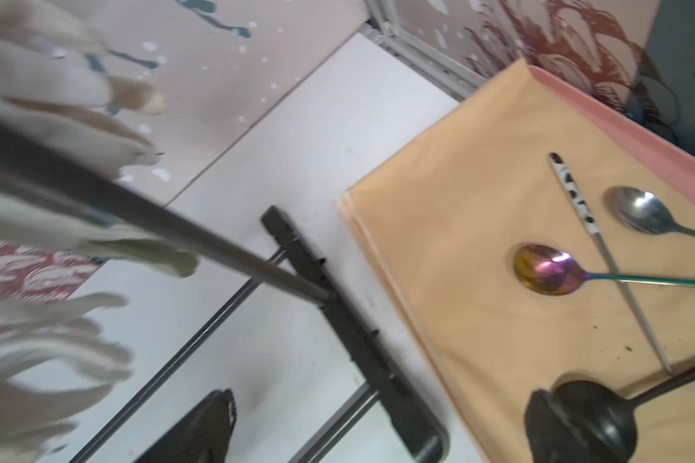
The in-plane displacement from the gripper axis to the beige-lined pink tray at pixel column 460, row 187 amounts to 85 millimetres right and 31 millimetres down.
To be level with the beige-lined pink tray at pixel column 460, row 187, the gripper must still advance 252 millimetres.
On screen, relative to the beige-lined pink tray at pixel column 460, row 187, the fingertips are lower.
